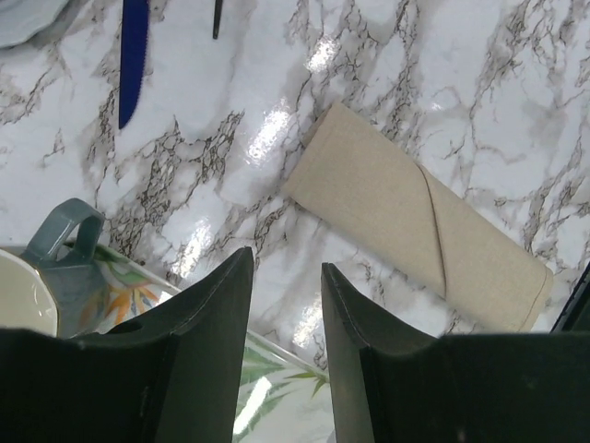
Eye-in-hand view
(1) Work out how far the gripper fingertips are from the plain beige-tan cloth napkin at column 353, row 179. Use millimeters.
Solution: Estimated at 170 millimeters.
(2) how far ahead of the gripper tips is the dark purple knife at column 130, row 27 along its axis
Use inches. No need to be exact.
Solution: 9 inches.
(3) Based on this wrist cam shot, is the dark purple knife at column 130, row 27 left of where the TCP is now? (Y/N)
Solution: Y.
